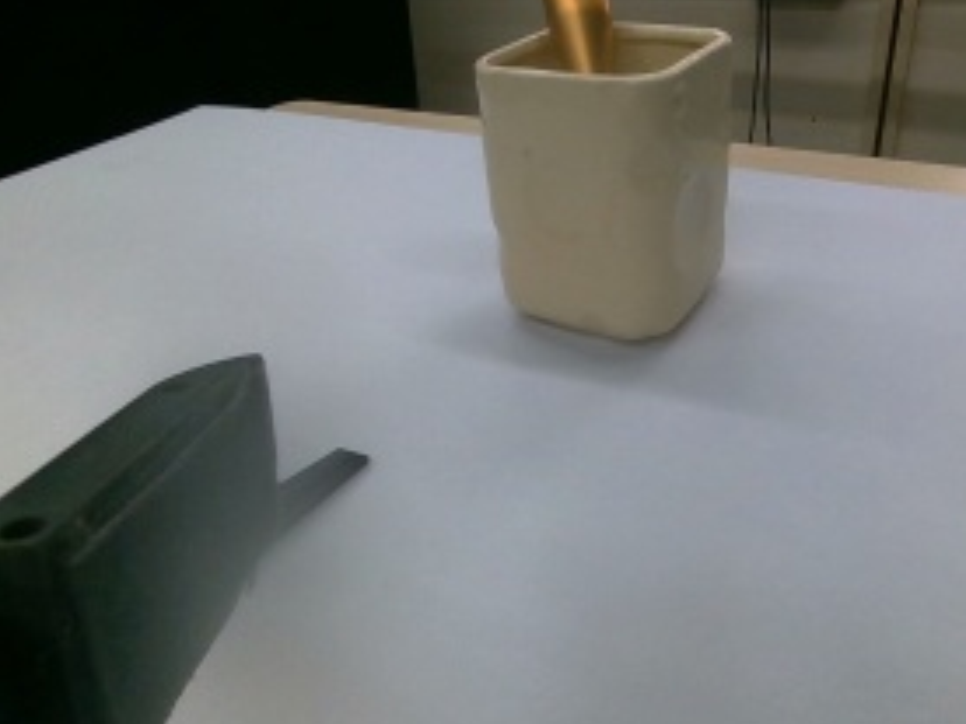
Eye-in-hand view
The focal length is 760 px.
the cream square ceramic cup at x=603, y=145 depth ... 261 mm
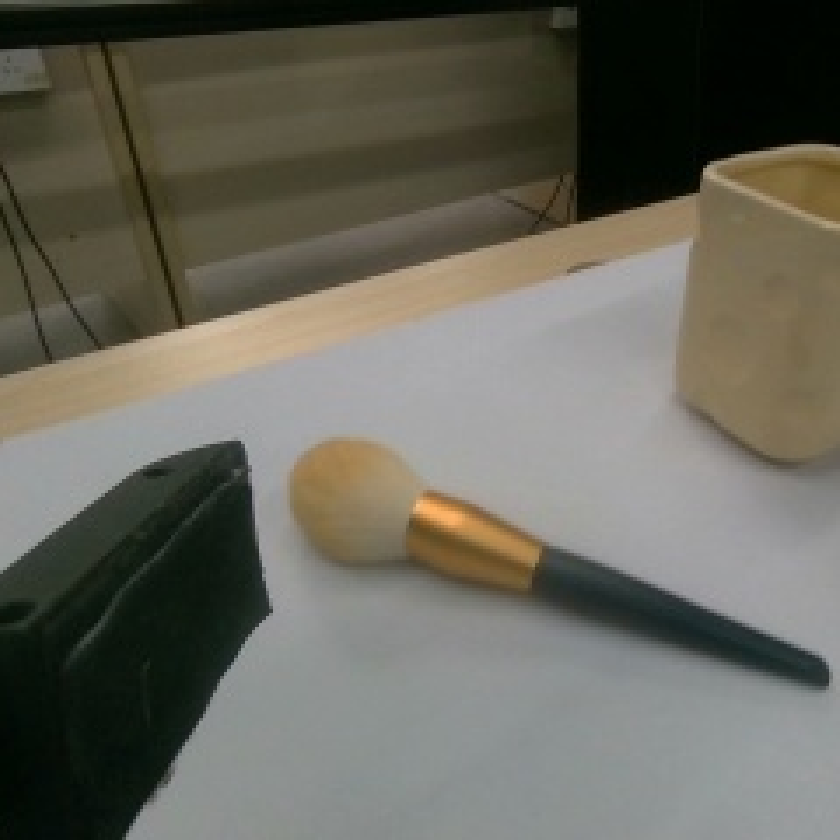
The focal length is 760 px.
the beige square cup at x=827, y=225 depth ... 259 mm
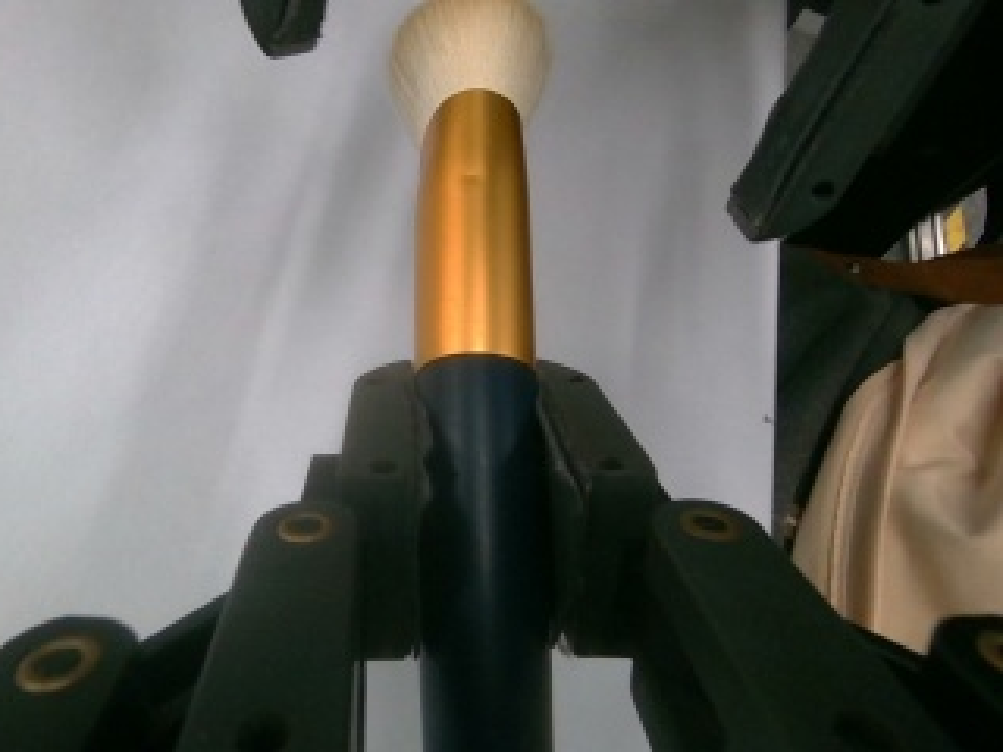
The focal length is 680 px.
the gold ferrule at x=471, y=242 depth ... 87 mm
